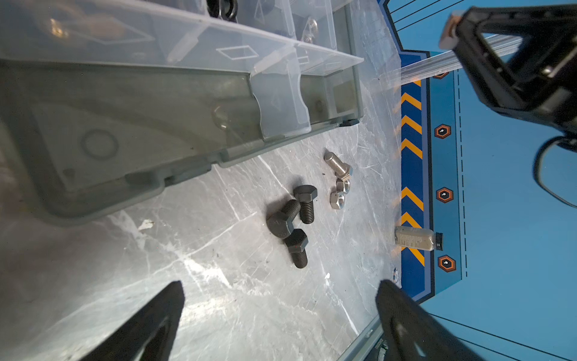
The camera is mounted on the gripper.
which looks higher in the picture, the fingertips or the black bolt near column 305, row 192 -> the black bolt near column 305, row 192
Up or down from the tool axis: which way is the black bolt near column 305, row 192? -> down
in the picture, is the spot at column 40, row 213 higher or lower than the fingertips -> higher
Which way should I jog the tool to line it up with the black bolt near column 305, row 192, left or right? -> right
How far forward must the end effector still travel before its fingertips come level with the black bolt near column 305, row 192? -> 0.135 m
